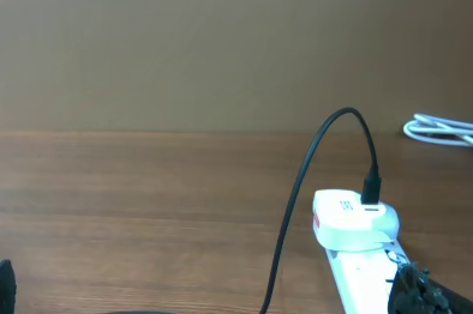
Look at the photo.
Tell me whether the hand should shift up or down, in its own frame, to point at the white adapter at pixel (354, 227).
down
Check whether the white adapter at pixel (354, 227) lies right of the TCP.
Yes.
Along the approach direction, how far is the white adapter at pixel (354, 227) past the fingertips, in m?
0.197
